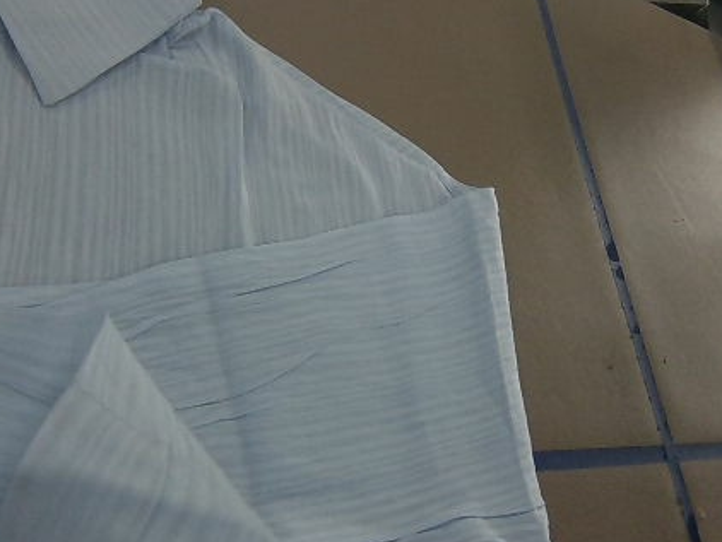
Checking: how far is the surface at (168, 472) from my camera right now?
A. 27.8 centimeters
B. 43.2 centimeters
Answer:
A
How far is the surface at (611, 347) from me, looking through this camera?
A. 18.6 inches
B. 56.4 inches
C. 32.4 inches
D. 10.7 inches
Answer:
A
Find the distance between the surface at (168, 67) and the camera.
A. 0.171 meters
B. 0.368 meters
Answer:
B
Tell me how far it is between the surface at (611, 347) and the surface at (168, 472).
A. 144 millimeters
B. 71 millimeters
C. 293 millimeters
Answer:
C
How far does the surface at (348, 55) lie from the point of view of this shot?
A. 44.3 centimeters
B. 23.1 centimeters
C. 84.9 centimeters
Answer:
A
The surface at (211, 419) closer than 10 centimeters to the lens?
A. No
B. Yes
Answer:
A
